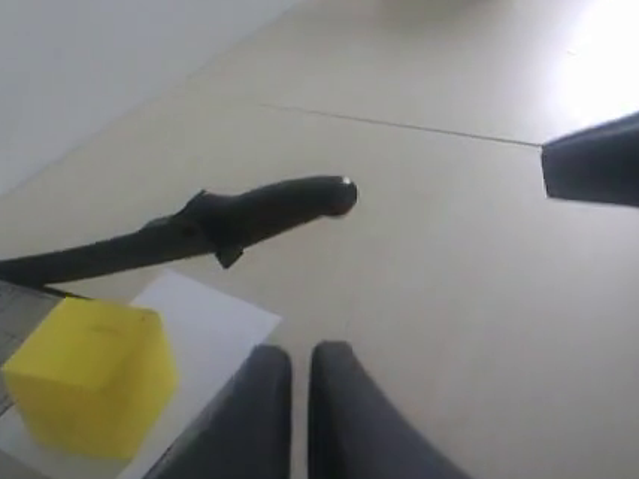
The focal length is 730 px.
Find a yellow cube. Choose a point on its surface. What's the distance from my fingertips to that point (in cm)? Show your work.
Where the fingertips would meet: at (311, 424), depth ≈ 12.0 cm
Yellow cube: at (90, 381), depth ≈ 37.2 cm
Forward = object depth - fingertip depth = 37.2 - 12.0 = 25.2 cm
Right of the fingertips ≈ -10.8 cm
Down from the fingertips ≈ 4.5 cm
Total distance = sqrt(forward^2 + right^2 + down^2) = sqrt(25.2^2 + (-10.8)^2 + 4.5^2) = 27.8 cm
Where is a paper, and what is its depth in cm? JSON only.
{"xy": [217, 329], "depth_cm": 48.4}
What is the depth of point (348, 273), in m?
0.58
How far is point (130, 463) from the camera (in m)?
0.40
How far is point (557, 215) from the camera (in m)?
0.61
